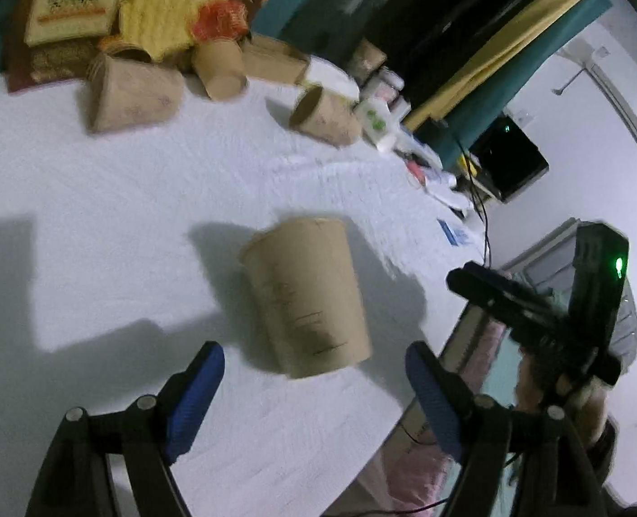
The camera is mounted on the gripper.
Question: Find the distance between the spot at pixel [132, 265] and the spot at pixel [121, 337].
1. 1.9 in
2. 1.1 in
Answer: 1

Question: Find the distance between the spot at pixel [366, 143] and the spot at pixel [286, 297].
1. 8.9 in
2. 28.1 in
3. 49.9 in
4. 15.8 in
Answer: 4

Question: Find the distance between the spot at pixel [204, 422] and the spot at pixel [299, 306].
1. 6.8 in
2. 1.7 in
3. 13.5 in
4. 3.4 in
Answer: 4

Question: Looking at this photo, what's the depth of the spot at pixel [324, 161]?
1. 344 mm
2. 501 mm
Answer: 1

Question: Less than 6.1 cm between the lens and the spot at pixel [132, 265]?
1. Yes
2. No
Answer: 2

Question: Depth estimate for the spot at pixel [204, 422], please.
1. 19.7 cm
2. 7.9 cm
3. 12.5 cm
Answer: 3

